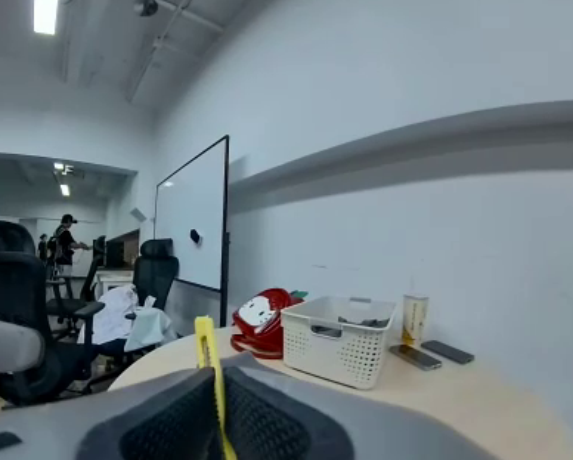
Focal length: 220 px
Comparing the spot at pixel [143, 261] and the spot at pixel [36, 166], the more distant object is the spot at pixel [36, 166].
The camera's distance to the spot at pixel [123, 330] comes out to 1.07 meters.
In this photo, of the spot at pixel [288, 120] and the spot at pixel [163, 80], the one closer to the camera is the spot at pixel [288, 120].
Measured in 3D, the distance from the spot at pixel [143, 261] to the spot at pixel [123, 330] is 0.68 meters.
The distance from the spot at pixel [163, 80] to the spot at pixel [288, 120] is 2.19 meters.
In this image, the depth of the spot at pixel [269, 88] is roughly 1.23 meters.
